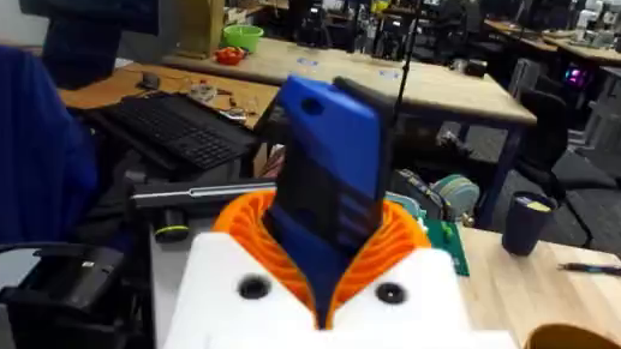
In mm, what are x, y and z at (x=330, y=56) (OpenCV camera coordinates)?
(106, -615, 2276)

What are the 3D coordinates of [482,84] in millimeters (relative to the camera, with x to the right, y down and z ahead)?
(910, -479, 2318)

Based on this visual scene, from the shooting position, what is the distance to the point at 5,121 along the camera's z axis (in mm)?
1255

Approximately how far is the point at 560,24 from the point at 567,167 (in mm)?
3202

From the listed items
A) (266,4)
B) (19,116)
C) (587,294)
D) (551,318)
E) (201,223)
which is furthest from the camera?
(266,4)

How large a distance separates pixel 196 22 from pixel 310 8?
898 millimetres

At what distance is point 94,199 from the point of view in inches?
59.28

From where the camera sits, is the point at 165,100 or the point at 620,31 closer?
the point at 165,100

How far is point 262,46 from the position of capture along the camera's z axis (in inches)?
92.63

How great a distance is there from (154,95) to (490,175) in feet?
5.271

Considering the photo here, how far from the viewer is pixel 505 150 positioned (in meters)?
1.961

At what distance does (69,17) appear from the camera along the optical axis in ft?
5.471

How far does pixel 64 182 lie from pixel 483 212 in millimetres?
1728

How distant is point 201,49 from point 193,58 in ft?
0.276

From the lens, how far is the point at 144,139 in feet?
3.181

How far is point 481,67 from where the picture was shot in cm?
248.1

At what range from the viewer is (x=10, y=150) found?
1.290 m

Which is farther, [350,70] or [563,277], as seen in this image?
[350,70]

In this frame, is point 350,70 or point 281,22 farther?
point 281,22

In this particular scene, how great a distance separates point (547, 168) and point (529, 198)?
1.535 metres

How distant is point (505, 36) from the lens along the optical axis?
14.614 ft

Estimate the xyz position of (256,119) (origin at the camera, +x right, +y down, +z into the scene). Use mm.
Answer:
(-182, -187, 1478)

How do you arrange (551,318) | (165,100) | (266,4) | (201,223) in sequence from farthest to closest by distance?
(266,4) → (165,100) → (551,318) → (201,223)
